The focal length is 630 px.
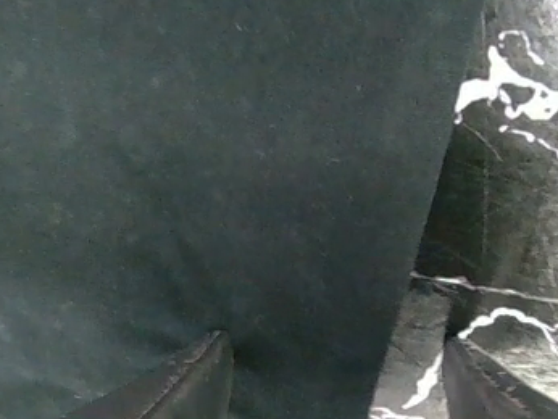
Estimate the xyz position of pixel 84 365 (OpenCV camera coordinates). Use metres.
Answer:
(-0.050, 0.040, 0.164)

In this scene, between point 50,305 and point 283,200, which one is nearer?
point 283,200

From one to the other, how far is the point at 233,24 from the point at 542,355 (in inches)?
3.92

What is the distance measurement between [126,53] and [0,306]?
7.3 cm

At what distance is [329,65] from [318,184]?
0.03 m

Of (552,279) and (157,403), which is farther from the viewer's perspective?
(552,279)

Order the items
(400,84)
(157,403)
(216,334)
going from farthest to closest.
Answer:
(216,334) → (400,84) → (157,403)

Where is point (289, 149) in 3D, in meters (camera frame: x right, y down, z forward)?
(0.002, -0.012, 0.134)

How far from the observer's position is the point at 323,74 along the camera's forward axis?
12.7 centimetres

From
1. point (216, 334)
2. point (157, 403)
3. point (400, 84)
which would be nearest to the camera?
point (157, 403)

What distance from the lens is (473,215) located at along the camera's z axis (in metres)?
0.13

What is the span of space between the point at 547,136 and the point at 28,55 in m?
0.11

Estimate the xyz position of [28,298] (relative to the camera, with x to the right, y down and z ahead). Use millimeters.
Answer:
(-61, 22, 160)

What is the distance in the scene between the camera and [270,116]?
13.3cm

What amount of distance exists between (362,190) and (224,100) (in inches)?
1.33

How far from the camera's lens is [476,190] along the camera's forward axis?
13.2 cm

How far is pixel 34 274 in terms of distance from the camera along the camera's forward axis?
0.16 meters

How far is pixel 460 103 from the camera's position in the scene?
0.13 meters

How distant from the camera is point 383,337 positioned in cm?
14.6

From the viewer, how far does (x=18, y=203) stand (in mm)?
153

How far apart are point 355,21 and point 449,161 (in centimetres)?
3.5

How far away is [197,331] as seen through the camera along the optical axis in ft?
0.51
